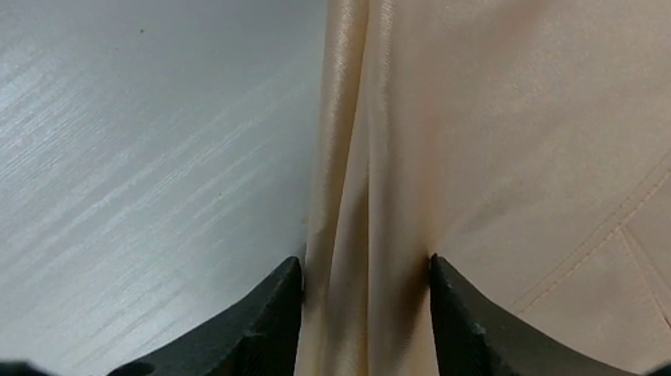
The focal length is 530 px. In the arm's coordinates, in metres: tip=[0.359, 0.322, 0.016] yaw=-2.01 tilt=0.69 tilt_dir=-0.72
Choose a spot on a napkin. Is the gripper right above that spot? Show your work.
Napkin: at (546, 70)
Where the gripper would land: (360, 263)
Gap right in the picture ~ 0.056 m
Gap up in the picture ~ 0.054 m
Picture right, in the arm's axes = (cos(yaw), sin(yaw)) = (cos(-2.01), sin(-2.01)) = (-0.425, -0.905)
Picture up, in the arm's axes = (-sin(yaw), cos(yaw)) = (0.905, -0.425)
Move = gap right * picture right + gap up * picture up = 0.056 * (-0.425, -0.905) + 0.054 * (0.905, -0.425) = (0.025, -0.074) m
Target = tip + move = (0.359, 0.322) + (0.025, -0.074) = (0.384, 0.248) m
Distance to move = sqrt(0.025**2 + (-0.074)**2) = 0.078 m
Lined up (within 0.02 m)? 0.078 >= 0.02, so no
